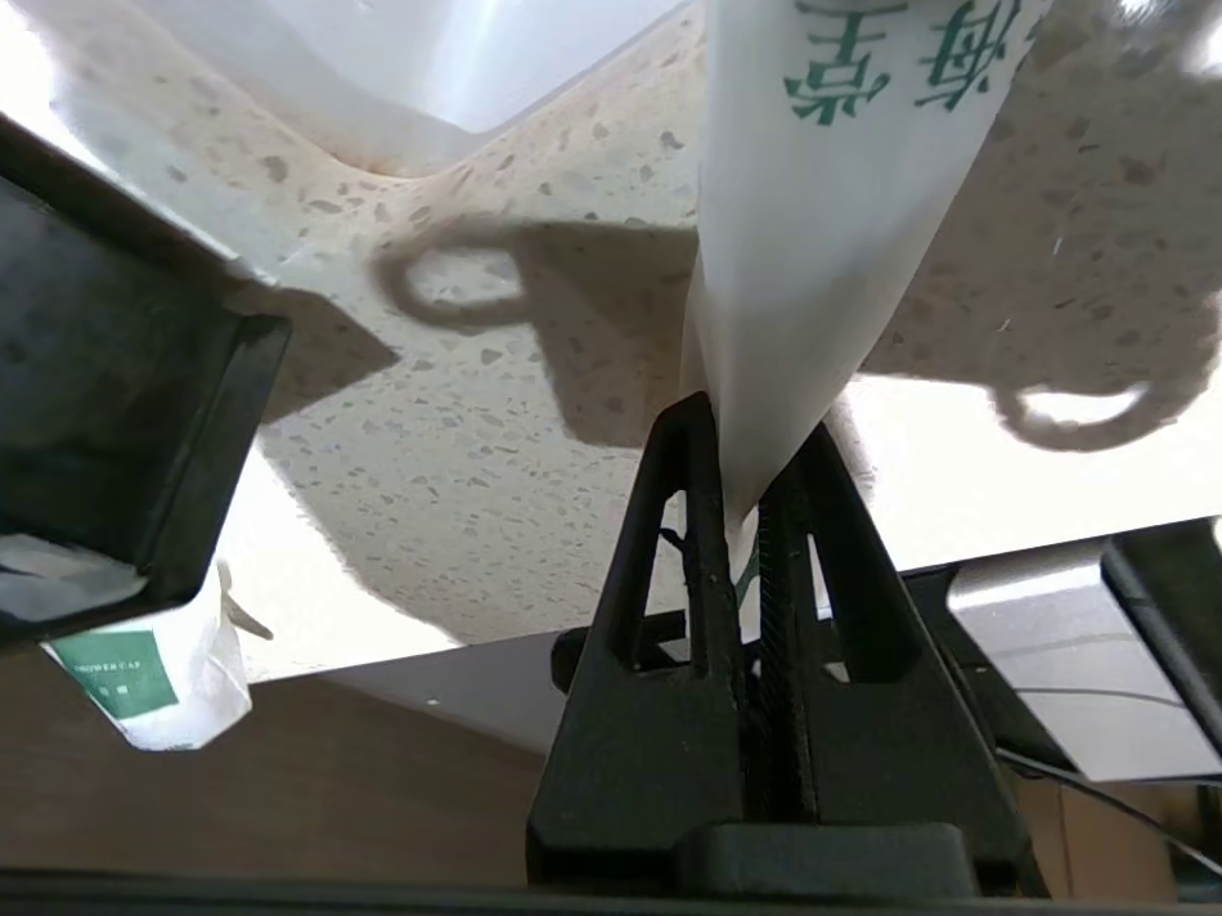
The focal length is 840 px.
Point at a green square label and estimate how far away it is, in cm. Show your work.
Position in the image: (115, 663)
Opposite edges: (80, 683), (160, 659)
Size in pixels = √((160 − 80)² + (683 − 659)²) = 84 px
Real size ≈ 2.4 cm
Distance = focal length × real size ÷ size in pixels = 840 × 2.4 ÷ 84 = 24.0 cm
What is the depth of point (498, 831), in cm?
154.7
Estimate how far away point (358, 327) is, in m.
0.136
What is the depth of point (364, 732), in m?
1.407
